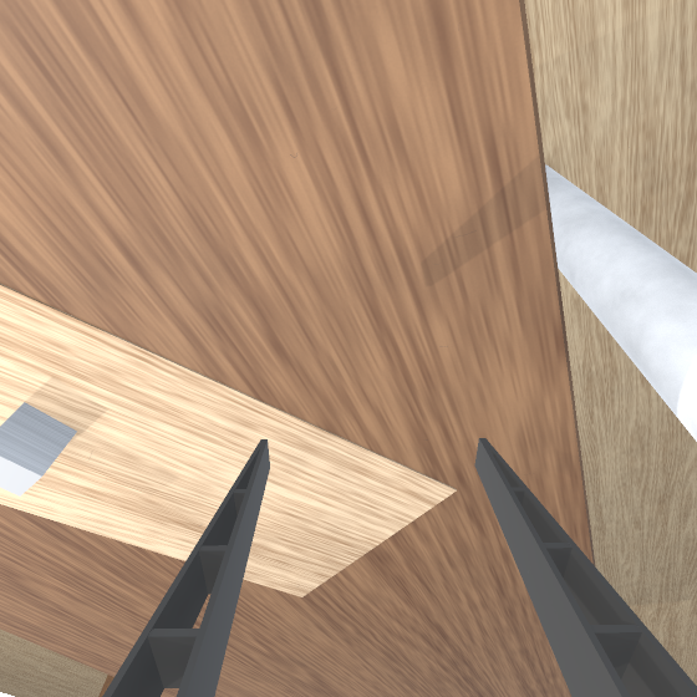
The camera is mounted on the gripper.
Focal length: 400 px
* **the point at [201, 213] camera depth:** 0.16 m
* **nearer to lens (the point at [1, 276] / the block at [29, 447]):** The point at [1, 276]
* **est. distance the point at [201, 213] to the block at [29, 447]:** 0.18 m
